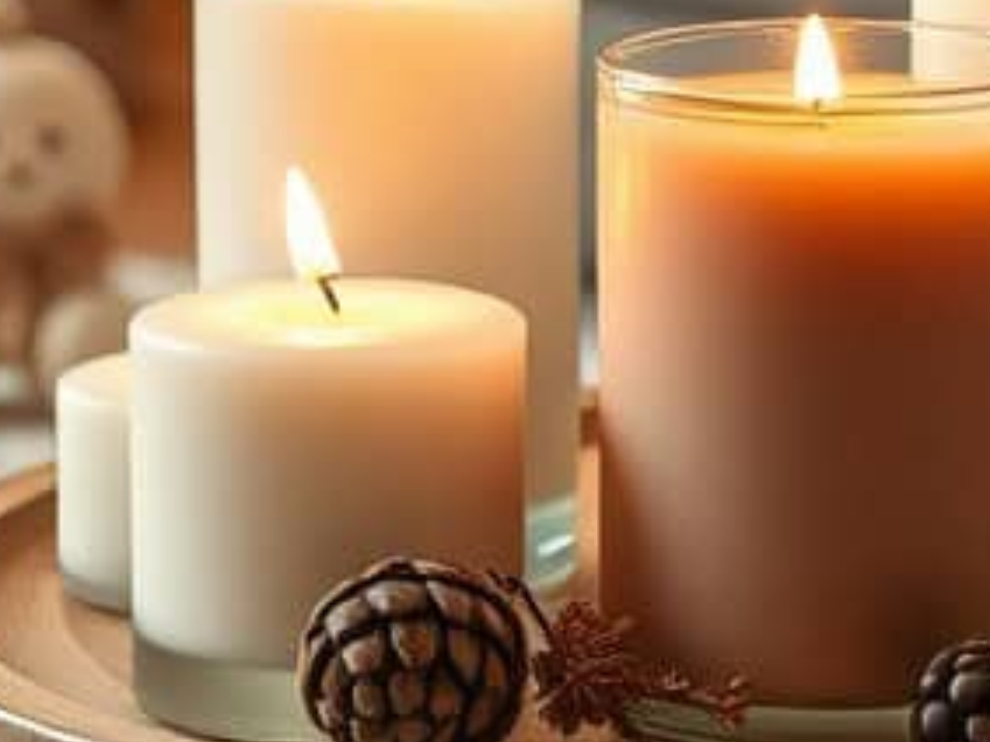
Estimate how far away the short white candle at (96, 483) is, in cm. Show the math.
Edge pixels: (90, 359), (95, 609)
Physical size ≈ 4.7 cm
Apparent size = √((95 - 90)² + (609 - 359)²) = 250 px
Focal length ≈ 7920 px
Distance from the camera = focal length · physical size / apparent size = 7920 · 4.7 / 250 = 148.9 cm
